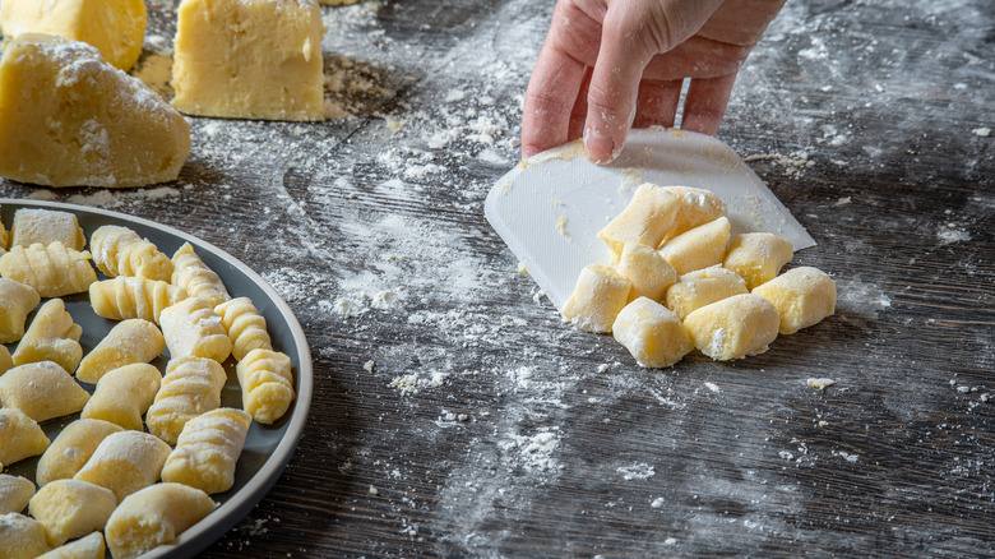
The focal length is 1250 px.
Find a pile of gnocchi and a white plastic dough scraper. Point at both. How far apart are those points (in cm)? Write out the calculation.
Pile of gnocchi: at (693, 282), depth: about 47.2 cm
White plastic dough scraper: at (598, 194), depth: about 52.8 cm
Gap in the image plane: about 4.8 cm
Depth gap = 52.8 - 47.2 = 5.6 cm
Straight-line distance = sqrt(gap in the image plane^2 + depth gap^2) = sqrt(4.8^2 + 5.6^2) = 7.4 cm
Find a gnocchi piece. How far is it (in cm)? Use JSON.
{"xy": [734, 327], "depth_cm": 45.4}
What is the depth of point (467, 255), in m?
0.51
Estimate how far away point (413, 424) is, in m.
0.43
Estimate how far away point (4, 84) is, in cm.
51.6
